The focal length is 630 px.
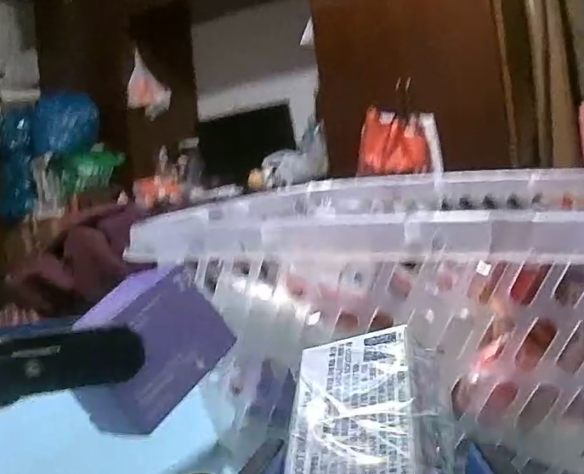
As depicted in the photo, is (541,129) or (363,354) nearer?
(363,354)

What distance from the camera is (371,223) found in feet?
0.760

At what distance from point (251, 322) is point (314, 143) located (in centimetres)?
269.6

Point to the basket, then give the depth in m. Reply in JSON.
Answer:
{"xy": [472, 237], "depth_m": 0.210}

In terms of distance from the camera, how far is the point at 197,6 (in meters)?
3.165

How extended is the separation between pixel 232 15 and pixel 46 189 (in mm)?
1357

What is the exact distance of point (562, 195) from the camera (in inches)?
14.08

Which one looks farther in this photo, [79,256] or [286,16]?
[286,16]

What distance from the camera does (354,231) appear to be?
0.236 m

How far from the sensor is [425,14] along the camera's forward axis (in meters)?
2.336

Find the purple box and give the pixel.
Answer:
[157, 343]

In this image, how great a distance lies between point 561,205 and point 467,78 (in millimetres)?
2083

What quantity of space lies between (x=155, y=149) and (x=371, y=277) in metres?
3.285

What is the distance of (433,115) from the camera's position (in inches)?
94.36

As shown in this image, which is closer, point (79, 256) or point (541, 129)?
point (79, 256)

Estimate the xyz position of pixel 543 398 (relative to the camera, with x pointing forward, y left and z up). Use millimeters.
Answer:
(222, -95, -61)

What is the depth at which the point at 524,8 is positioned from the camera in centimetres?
244.5

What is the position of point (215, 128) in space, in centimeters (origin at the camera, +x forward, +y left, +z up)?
(332.4, 41.1, 57.5)

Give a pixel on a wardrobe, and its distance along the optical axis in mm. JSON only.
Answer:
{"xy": [387, 16], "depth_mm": 2424}

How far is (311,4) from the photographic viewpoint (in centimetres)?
259.3
